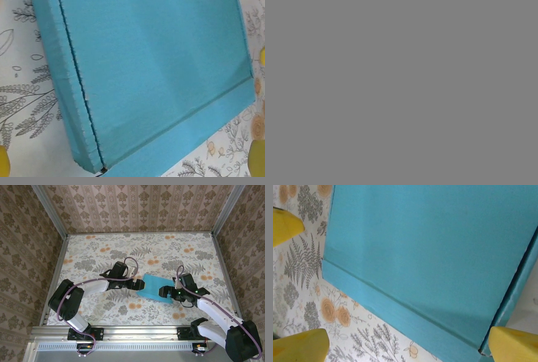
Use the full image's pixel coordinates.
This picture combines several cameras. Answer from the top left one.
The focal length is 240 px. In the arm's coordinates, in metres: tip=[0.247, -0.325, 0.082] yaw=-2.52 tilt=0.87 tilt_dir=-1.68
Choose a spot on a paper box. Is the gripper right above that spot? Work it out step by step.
Paper box: pixel (145, 36)
Going straight down, the gripper lands at: (77, 142)
Offset right in the picture: about 0.045 m
Offset up in the picture: about 0.064 m
Picture right, in the arm's axes = (cos(yaw), sin(yaw)) = (cos(-2.52), sin(-2.52)) = (-0.813, -0.582)
Picture up, in the arm's axes = (-sin(yaw), cos(yaw)) = (0.582, -0.813)
Move = offset right * picture right + offset up * picture up = 0.045 * (-0.813, -0.582) + 0.064 * (0.582, -0.813) = (0.001, -0.078) m
New position = tip + move = (0.247, -0.325) + (0.001, -0.078) = (0.248, -0.403) m
Distance to move = sqrt(0.001^2 + (-0.078)^2) = 0.078 m
Lined up (within 0.02 m)? 0.078 >= 0.02, so no
